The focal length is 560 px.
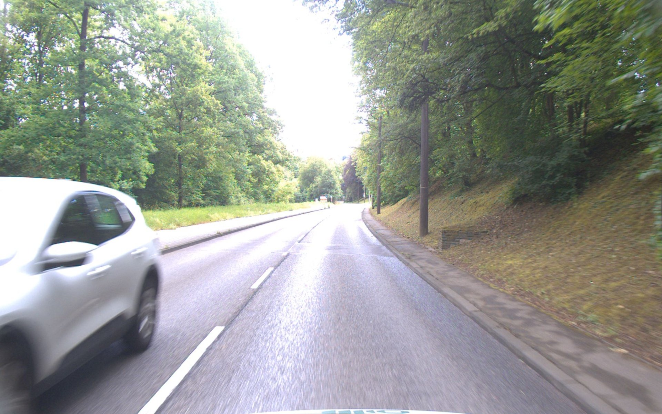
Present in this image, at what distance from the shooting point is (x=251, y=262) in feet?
46.1

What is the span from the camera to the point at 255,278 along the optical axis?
36.2 ft

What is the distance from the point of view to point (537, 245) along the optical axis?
11971 mm

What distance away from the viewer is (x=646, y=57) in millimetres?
5881

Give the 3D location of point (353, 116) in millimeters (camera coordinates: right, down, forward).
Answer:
(2135, -10402, 69849)

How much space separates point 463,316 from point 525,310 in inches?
33.0

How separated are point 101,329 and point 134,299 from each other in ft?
2.74

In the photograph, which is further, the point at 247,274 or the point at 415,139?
the point at 415,139

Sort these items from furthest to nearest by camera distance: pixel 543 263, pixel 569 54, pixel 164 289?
pixel 543 263 → pixel 569 54 → pixel 164 289

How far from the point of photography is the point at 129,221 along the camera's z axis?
219 inches

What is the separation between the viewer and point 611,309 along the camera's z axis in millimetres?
6789

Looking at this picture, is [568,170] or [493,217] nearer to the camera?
[568,170]

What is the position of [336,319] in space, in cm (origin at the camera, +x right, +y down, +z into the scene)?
(0, 147, 742)

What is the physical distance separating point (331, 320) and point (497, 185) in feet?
53.0

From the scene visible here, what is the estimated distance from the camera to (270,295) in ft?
30.2

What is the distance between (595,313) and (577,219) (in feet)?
17.1

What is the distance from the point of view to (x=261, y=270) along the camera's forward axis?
12.5 meters

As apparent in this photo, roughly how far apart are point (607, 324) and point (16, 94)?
37796 millimetres

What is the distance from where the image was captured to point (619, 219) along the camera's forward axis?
1009 cm

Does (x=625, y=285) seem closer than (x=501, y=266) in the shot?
Yes

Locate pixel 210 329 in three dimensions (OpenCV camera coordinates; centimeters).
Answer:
(-151, 144, 668)

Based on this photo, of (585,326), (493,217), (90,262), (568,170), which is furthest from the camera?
(493,217)

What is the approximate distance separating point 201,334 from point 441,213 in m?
19.6
